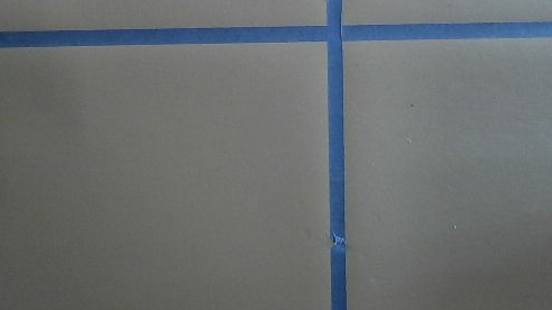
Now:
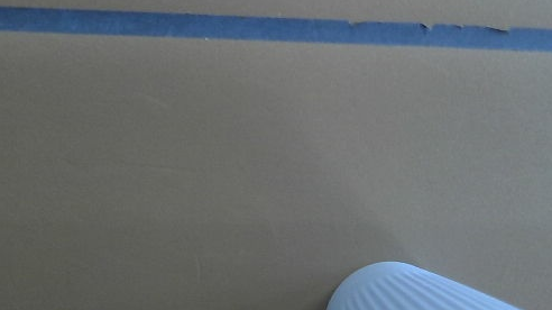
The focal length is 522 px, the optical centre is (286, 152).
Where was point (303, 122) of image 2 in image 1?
out of view
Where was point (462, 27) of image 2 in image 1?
out of view
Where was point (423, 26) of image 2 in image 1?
out of view
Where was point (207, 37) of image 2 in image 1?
out of view
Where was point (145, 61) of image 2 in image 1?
out of view
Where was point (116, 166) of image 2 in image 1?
[549, 121]
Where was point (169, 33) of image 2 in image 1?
out of view
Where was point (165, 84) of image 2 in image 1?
out of view
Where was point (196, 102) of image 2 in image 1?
out of view
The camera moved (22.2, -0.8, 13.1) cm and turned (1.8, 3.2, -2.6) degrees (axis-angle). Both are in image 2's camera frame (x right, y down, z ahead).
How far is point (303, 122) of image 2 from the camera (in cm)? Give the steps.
In image 1: out of view, so can't triangulate
Depth by eye ≈ 22.1 cm
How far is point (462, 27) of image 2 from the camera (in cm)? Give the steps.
In image 1: out of view, so can't triangulate
Depth by eye ≈ 22.4 cm
